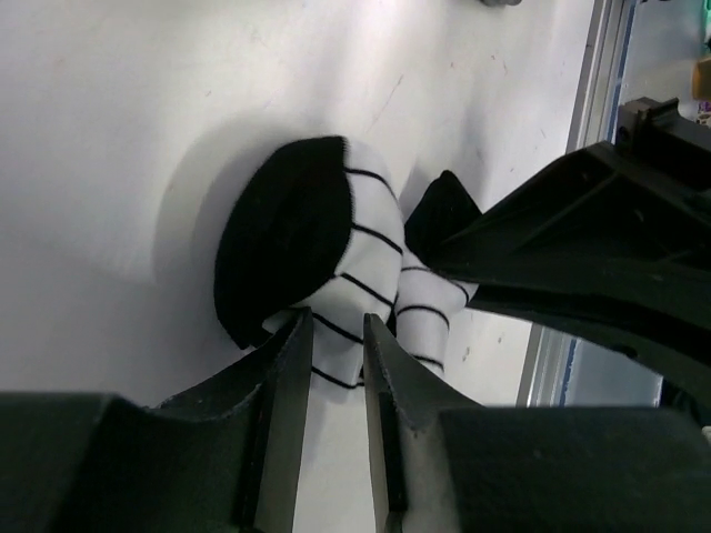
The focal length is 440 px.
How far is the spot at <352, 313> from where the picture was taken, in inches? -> Around 5.7 in
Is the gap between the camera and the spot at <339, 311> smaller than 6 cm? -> No
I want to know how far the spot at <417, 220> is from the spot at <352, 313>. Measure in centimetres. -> Around 5.5 cm
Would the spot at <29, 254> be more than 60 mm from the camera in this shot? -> Yes
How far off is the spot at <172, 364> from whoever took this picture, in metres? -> Around 0.123 m
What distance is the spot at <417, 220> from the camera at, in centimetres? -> Around 17.7 cm
